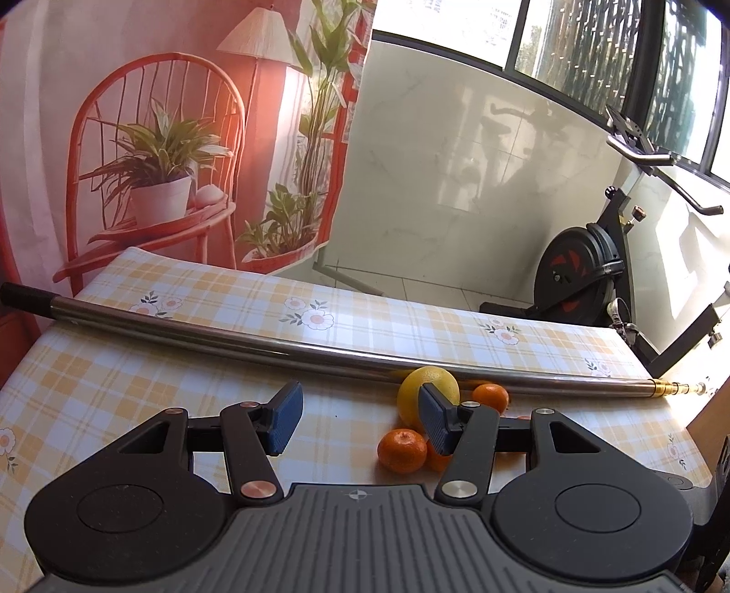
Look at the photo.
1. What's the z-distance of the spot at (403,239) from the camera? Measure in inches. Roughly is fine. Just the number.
56
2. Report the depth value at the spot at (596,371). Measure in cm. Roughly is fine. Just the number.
42
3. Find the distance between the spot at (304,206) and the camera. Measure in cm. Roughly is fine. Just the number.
101
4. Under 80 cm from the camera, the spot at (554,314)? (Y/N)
N
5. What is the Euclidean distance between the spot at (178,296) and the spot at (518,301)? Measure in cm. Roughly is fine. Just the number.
161
